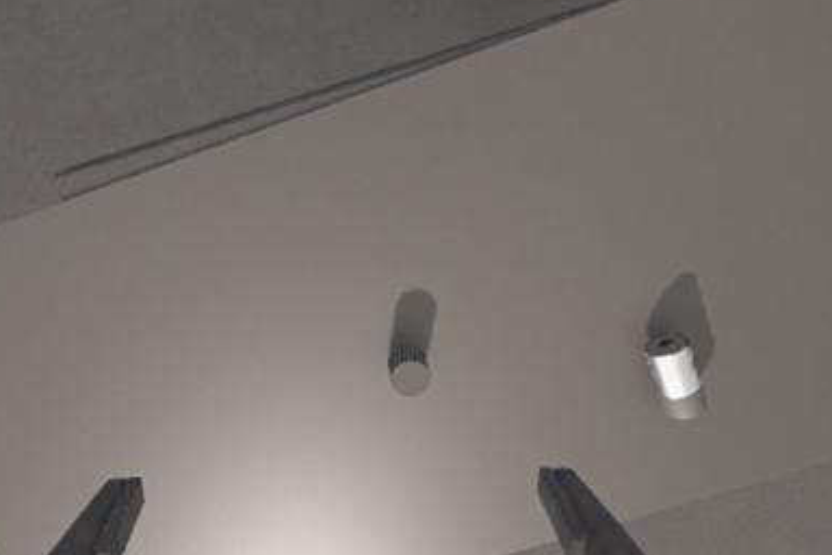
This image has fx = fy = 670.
Q: gripper to the battery: go left or go right?
A: right
Q: Relative to the TCP, is the cap off to the right? Write 1 for yes and 0 for no.
A: 1
Q: Looking at the image, does pixel (x=172, y=278) sit to the right of the end effector? Write 1 for yes and 0 for no.
A: 0
Q: Is pixel (x=152, y=211) positioned less than 400 millimeters from the arm's fingertips? Write 1 for yes and 0 for no.
A: 1
Q: After going 600 millimeters forward, am I still short of the cap? Write 1 for yes and 0 for no.
A: 0
